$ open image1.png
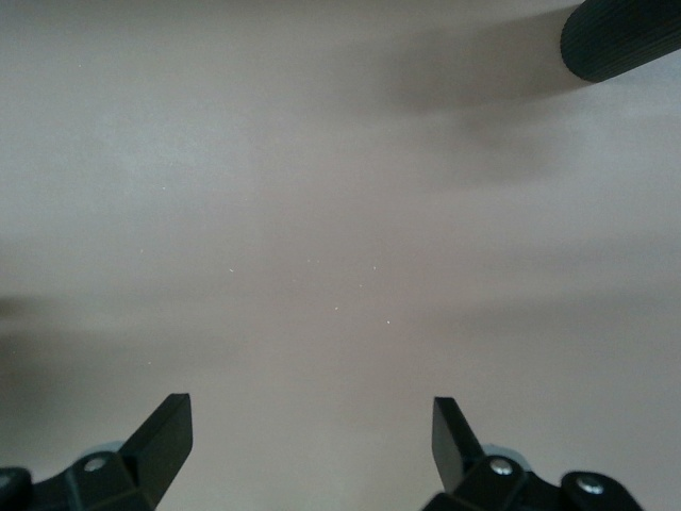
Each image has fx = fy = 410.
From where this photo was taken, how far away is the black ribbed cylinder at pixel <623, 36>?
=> About 38 cm from the camera.
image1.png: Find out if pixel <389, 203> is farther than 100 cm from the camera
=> no
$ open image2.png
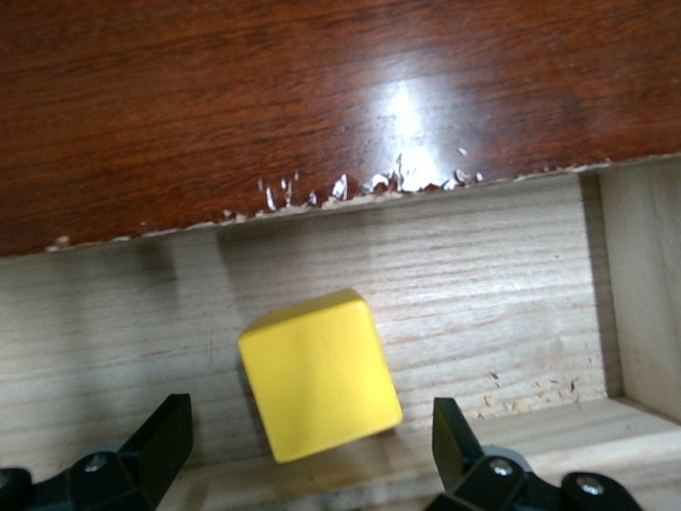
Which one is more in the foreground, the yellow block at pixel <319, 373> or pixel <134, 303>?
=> Going with the yellow block at pixel <319, 373>.
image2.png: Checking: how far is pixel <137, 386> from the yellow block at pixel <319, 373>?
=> I'd say 10 cm.
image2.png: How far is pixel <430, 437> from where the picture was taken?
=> About 20 cm from the camera.
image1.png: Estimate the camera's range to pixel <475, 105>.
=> Approximately 52 cm.
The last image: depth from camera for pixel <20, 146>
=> 11 cm or so.
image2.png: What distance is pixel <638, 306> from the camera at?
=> About 19 cm from the camera.
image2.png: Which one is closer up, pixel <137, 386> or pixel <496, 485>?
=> It looks like pixel <496, 485> is nearer.
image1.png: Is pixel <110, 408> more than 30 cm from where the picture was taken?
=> yes
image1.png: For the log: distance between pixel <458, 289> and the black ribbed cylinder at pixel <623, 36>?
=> About 33 cm.
